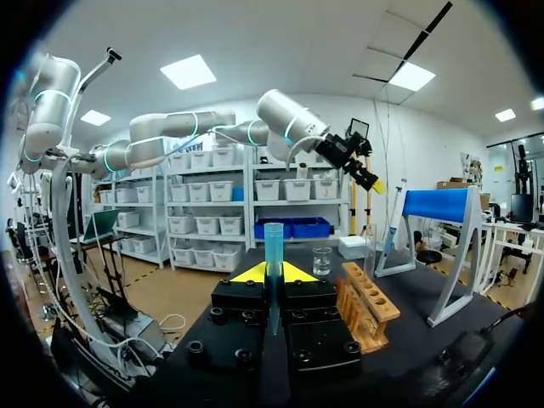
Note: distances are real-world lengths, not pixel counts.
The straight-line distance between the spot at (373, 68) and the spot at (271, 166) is 191.8 centimeters.
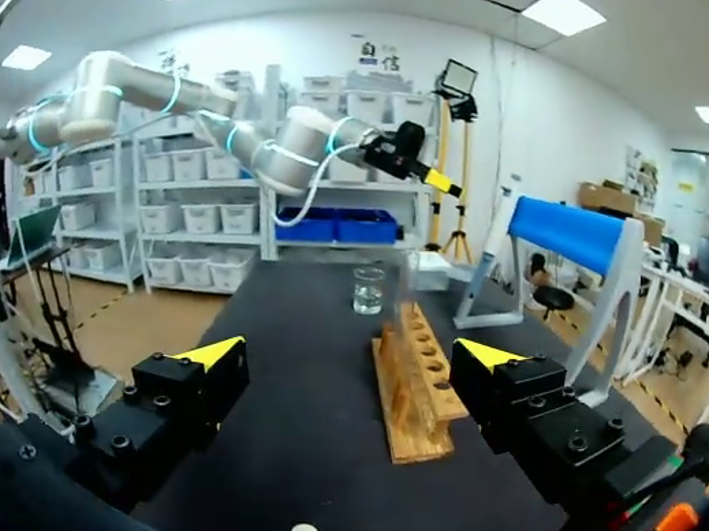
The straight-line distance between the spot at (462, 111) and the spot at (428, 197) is 81.5 centimeters.
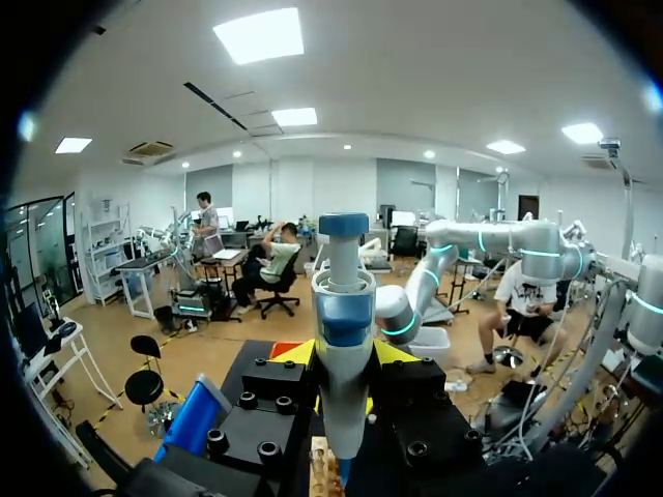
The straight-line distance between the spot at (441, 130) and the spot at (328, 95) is 202.7 centimeters.
